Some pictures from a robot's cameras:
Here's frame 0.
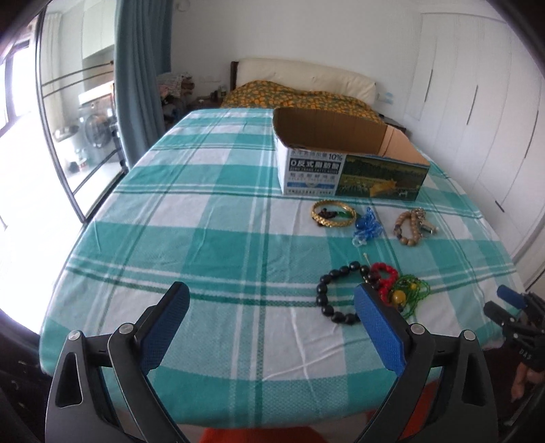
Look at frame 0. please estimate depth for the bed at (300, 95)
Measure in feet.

The camera is 6.1 ft from the bed at (300, 95).

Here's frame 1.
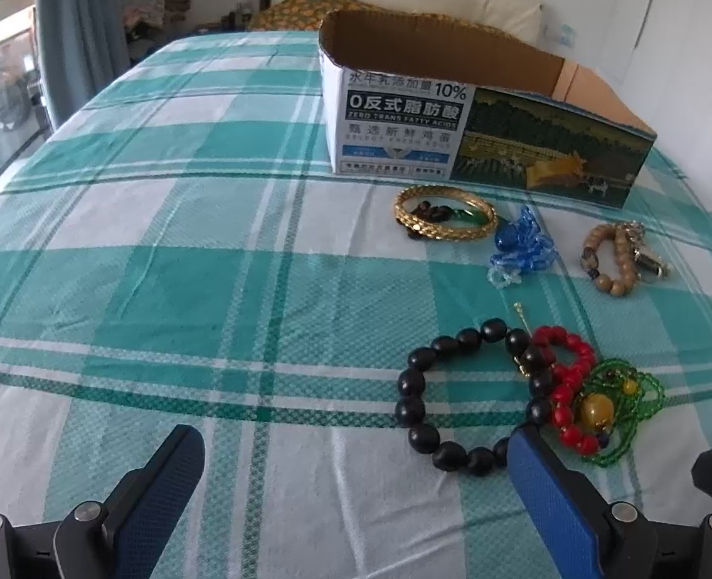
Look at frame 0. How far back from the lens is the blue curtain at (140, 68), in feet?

The depth is 3.5 ft.

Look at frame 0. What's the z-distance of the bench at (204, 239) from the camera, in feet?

Maybe 0.8 ft.

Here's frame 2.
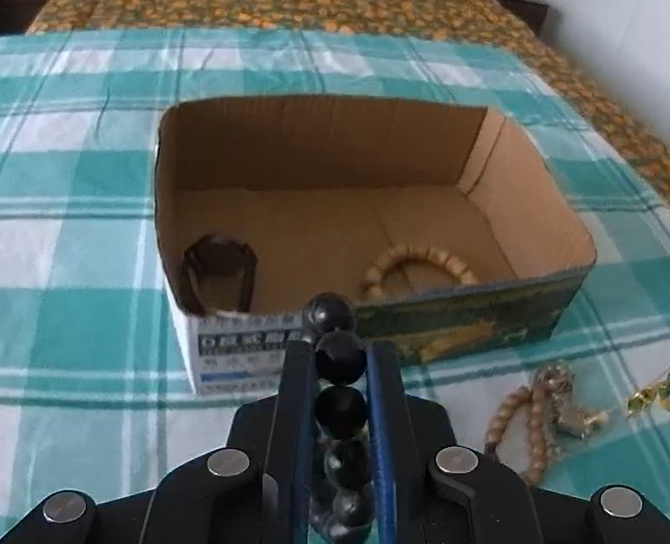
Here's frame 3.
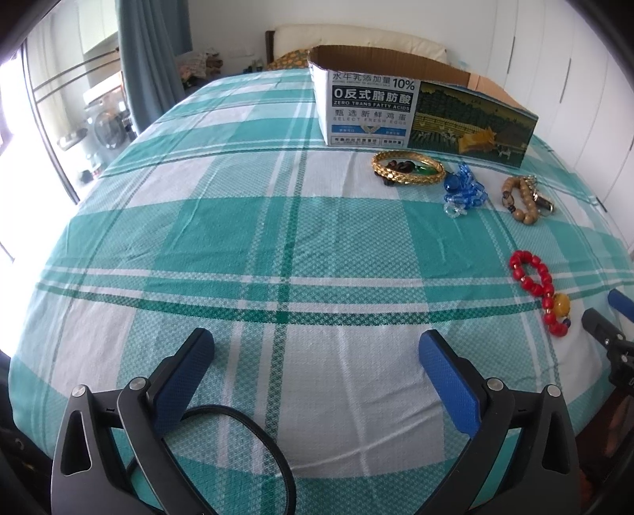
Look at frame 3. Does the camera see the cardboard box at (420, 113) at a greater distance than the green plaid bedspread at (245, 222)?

Yes

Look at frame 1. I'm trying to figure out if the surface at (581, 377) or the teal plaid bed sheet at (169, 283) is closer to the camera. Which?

The closer one is the surface at (581, 377).

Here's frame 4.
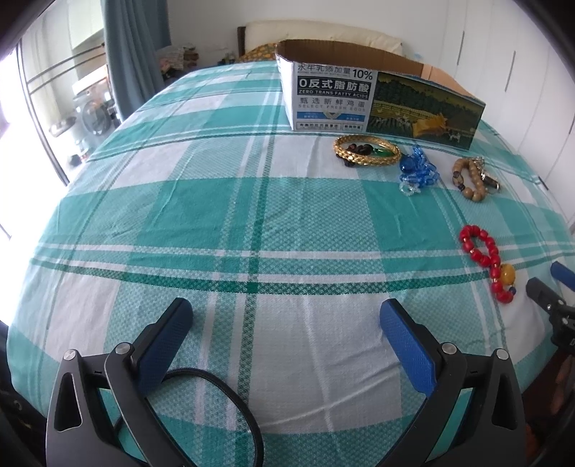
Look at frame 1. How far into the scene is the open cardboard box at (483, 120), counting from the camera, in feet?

That's 0.8 ft.

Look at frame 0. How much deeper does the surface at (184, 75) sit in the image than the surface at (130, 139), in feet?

About 1.4 ft further away.

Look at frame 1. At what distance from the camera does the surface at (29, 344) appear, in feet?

Approximately 0.5 ft.

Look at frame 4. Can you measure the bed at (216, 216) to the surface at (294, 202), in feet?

About 0.2 ft apart.

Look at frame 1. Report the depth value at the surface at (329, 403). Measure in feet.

Its depth is about 0.5 ft.

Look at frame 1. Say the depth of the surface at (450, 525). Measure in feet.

0.4 ft, roughly.

